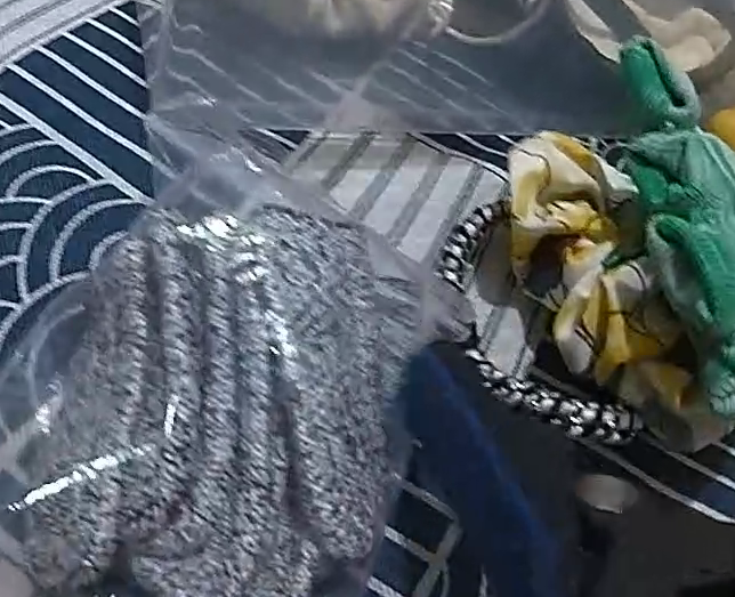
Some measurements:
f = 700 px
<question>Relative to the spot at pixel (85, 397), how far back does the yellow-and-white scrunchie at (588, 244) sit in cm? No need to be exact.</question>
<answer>5 cm</answer>
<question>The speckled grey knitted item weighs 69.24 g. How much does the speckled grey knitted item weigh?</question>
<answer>69.24 g</answer>
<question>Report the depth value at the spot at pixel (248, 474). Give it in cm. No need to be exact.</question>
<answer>9 cm</answer>
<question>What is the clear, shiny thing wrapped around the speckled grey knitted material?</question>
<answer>A plastic bag</answer>
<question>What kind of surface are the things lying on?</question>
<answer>They are lying on a dark blue and white patterned fabric.</answer>
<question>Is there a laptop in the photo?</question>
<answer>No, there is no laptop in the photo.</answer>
